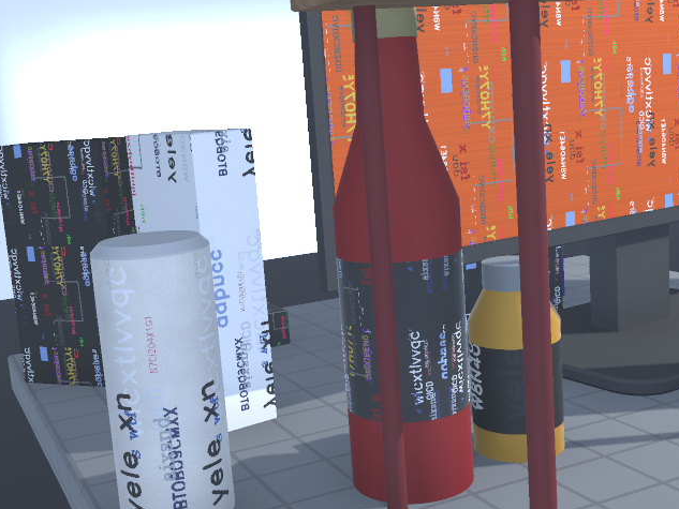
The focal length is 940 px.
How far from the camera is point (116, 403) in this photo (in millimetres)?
412

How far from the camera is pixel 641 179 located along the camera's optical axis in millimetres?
652

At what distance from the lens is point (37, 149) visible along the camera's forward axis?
0.64 meters

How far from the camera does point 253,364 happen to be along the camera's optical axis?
556 millimetres

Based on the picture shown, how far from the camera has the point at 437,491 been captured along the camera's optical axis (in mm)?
440

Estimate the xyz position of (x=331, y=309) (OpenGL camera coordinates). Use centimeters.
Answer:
(-0.7, -4.9, -85.0)

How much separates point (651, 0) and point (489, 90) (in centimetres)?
15.5

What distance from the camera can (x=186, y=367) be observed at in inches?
16.00

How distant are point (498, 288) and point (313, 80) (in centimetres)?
14.8

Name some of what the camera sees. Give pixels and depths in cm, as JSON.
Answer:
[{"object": "can", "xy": [163, 378], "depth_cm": 40.3}, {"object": "box", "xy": [57, 244], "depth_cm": 65.2}, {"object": "bottle", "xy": [505, 365], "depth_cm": 47.2}]

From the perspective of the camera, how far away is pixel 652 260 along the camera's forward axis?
0.68 metres

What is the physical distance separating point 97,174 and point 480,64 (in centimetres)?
26.2

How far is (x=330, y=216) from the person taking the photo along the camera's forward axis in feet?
1.70

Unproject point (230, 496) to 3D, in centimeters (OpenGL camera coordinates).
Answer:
(-5.1, -11.2, -43.3)

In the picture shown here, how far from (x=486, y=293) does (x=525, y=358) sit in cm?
18.0
